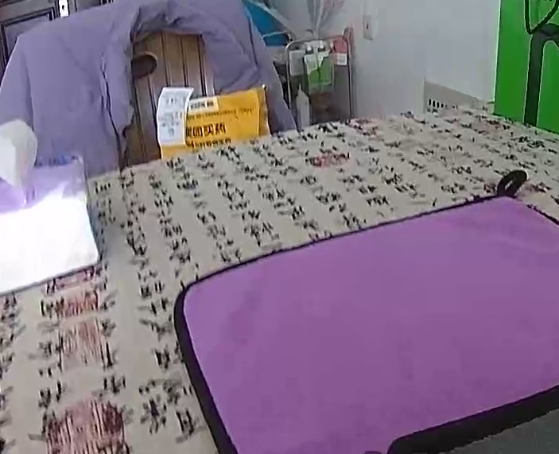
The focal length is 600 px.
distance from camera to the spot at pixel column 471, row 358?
approximately 29.7 cm
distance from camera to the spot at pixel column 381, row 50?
approximately 194.2 cm
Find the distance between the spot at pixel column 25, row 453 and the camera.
approximately 27.8 cm
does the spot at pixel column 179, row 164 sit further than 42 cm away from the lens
yes
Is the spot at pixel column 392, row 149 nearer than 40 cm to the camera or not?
no
